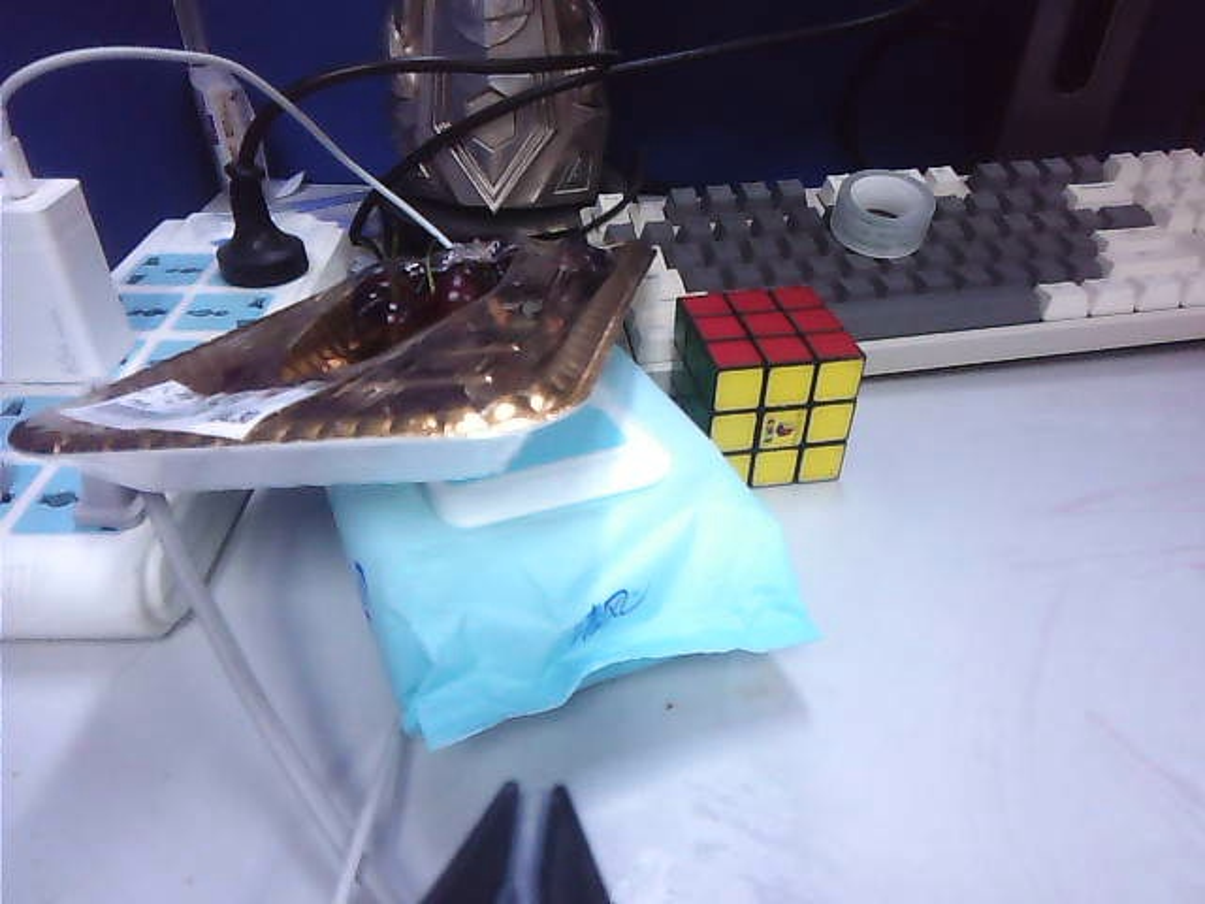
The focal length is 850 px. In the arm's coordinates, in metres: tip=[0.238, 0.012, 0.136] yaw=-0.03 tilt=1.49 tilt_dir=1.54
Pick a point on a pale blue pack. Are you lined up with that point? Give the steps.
Pale blue pack: at (567, 603)
Where the gripper would land, going straight down: below the image
Gap right in the image ≈ -0.006 m
Gap up in the image ≈ 0.115 m
Image right, in the arm's axes = (cos(yaw), sin(yaw)) = (cos(-0.03), sin(-0.03)) = (1.000, -0.030)
Image up, in the arm's axes = (-sin(yaw), cos(yaw)) = (0.030, 1.000)
Move = gap right * image right + gap up * image up = -0.006 * (1.000, -0.030) + 0.115 * (0.030, 1.000) = (-0.003, 0.115) m
Target = tip + move = (0.238, 0.012) + (-0.003, 0.115) = (0.235, 0.127) m
Length of the move = sqrt((-0.003)^2 + 0.115^2) = 0.115 m
Lined up (within 0.02 m)? 0.115 >= 0.02, so no
